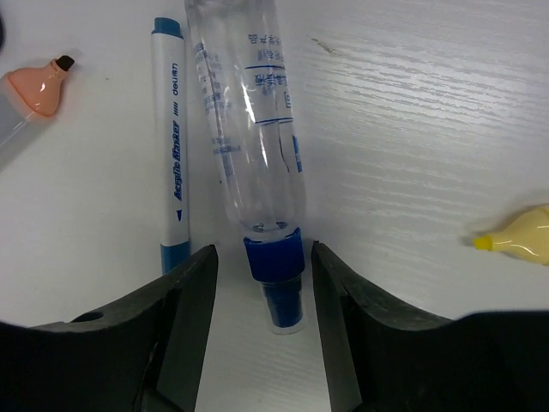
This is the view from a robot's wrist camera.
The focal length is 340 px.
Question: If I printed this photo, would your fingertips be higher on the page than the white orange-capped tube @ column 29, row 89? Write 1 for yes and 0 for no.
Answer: 0.

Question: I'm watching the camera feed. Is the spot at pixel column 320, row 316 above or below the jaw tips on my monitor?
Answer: The spot at pixel column 320, row 316 appears below the jaw tips in the image.

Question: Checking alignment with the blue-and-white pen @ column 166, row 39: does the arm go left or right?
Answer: Should be left.

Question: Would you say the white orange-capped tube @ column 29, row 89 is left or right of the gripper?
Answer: Going by the photo, left.

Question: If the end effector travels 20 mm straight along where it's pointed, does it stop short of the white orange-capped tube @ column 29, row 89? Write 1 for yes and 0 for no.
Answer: 1

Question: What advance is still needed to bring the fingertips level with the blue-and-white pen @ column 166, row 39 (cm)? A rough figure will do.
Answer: About 6 cm.

